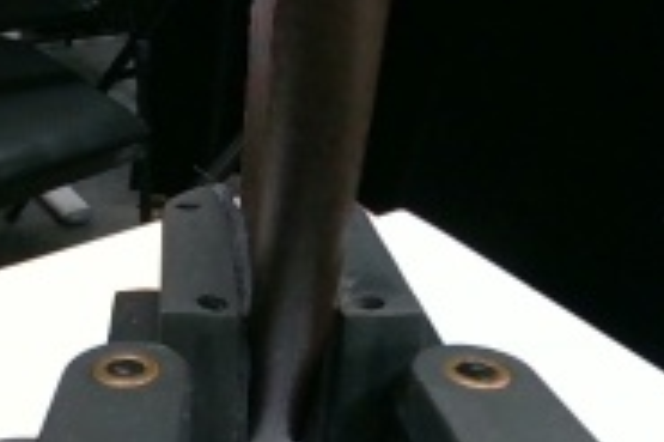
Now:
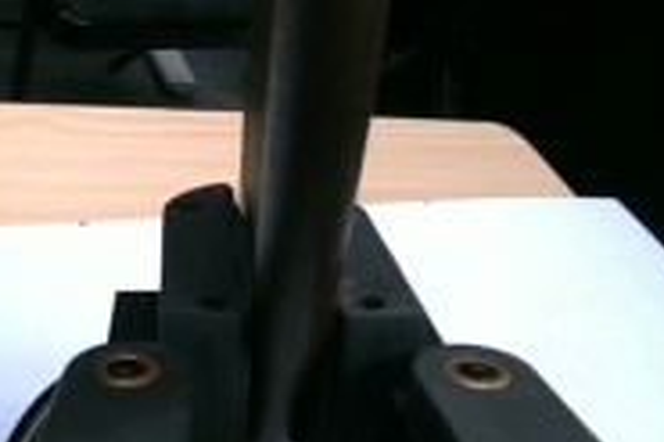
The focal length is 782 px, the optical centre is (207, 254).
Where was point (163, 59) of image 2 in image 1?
[53, 196]
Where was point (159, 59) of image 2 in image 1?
[50, 197]
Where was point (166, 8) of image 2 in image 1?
[26, 161]
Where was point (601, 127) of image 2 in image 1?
[436, 132]
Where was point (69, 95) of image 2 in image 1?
out of view
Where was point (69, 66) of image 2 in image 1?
out of view
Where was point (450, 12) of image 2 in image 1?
hidden
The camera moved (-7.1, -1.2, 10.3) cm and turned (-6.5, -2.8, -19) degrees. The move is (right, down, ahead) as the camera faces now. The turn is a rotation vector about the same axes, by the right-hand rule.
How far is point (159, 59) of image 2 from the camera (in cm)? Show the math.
Match in image 1: (50, 197)
Lens distortion: small
With the camera's turn undone = (50, 197) rotated by (6.5, 2.8, 19) degrees = (128, 67)
Disparity in x = 128 - 159 = -31 px
Pixels from centre = 128 - 207 = -79 px
Depth = (focal length * move right - pixels from centre * move ahead) / disparity = (782 * (-7.1) - (-79) * 10.3) / (-31) = (-5552.2 - (-813.7)) / (-31) = -4738.5 / (-31) = 152.9 cm
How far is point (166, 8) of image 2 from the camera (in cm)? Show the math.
Match in image 1: (26, 161)
Lens distortion: small
With the camera's turn undone = (26, 161) rotated by (6.5, 2.8, 19) degrees = (117, 23)
Disparity in x = 117 - 166 = -49 px
Pixels from centre = 117 - 207 = -90 px
Depth = (focal length * move right - pixels from centre * move ahead) / disparity = (782 * (-7.1) - (-90) * 10.3) / (-49) = (-5552.2 - (-927)) / (-49) = -4625.2 / (-49) = 94.4 cm
